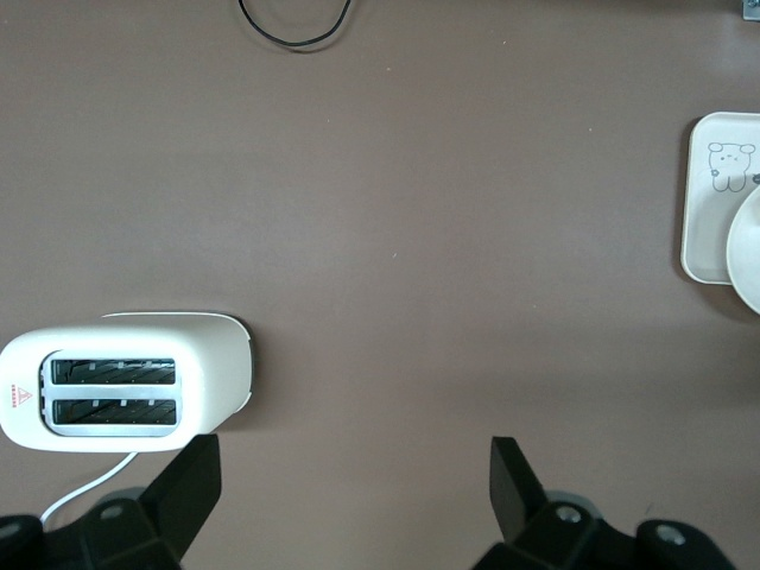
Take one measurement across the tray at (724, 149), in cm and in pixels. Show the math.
Real size ~ 22.1 cm
Edge pixels: (715, 282), (728, 113)
Size in the image = sqrt((728 - 715)**2 + (282 - 113)**2) = 169 px
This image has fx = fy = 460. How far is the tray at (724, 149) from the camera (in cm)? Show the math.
Distance from the camera = focal length * real size / size in the image = 460 * 22.1 / 169 = 60.2 cm
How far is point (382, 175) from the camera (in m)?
0.607
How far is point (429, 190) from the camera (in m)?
0.606
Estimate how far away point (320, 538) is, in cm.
61.4
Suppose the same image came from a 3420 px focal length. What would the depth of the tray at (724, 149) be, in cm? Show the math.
Distance from the camera = focal length * real size / size in the image = 3420 * 22.1 / 169 = 447.2 cm
